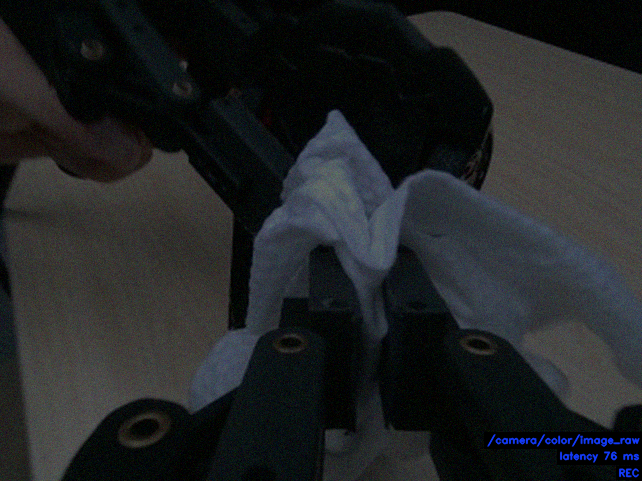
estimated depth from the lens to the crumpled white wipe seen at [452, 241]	104 mm
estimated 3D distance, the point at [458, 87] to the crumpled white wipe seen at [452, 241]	46 mm
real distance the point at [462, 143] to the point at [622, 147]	309 mm
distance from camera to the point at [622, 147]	353 mm
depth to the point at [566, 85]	446 mm
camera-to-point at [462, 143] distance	126 mm
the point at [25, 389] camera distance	195 mm
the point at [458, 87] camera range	121 mm
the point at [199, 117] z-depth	117 mm
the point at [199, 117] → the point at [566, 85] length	452 mm
